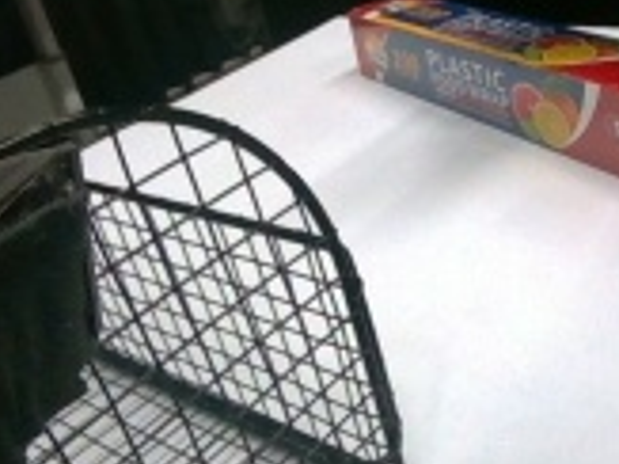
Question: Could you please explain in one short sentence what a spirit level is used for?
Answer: A spirit level is used to check whether a surface is perfectly horizontal or vertical.

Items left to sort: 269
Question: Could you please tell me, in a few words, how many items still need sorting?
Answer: 269 items

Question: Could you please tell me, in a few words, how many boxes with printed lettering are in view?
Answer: Just one box

Question: Length of the straight line joining the box seen at (x=567, y=96) and pixel (x=590, y=249) in cm? Answer in a sentence.
Answer: distance from the box seen at (x=567, y=96) to pixel (x=590, y=249) is roughly 9.9 cm

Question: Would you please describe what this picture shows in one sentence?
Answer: A black wire mesh basket is in the foreground on a white surface, with a colourful printed box labelled "PLASTIC" behind it.

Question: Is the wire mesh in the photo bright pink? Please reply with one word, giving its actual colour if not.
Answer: Black

Question: How far off is pixel (x=298, y=51) from pixel (x=385, y=131) in cm? Answer in a sentence.
Answer: Measured point to point, pixel (x=385, y=131) and pixel (x=298, y=51) are 24.1 cm apart.

Question: How far does the camera sit from the box seen at (x=567, y=96) in cm? Answer in a sentence.
Answer: The distance between the lens and the box seen at (x=567, y=96) is 42.5 cm.

Question: I need to know: is pixel (x=590, y=249) over 21 cm from the camera?
Answer: Yes

